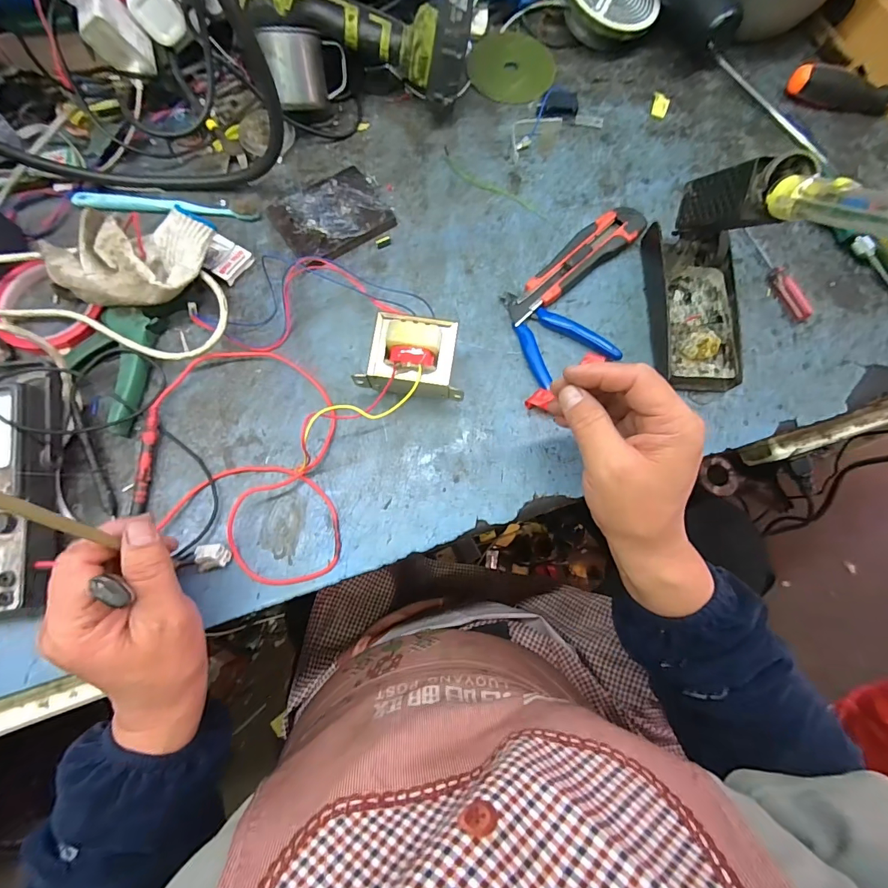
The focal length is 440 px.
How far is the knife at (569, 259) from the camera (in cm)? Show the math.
Edges: (508, 311), (639, 211)
Actual size across the view ≈ 16.3 cm
Apparent size = √((639 - 508)² + (311 - 211)²) = 165 px
Distance = focal length × actual size / apparent size = 440 × 16.3 / 165 = 43.5 cm
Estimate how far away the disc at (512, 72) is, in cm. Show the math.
Edges: (467, 67), (556, 67)
Actual size across the view ≈ 10.4 cm
Apparent size = 556 - 467 = 89 px
Distance = focal length × actual size / apparent size = 440 × 10.4 / 89 = 51.4 cm
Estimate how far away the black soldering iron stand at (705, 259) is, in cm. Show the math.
Edges: (767, 155), (682, 390)
Actual size across the view ≈ 20.8 cm
Apparent size = √((767 - 682)² + (390 - 155)²) = 250 px
Distance = focal length × actual size / apparent size = 440 × 20.8 / 250 = 36.6 cm
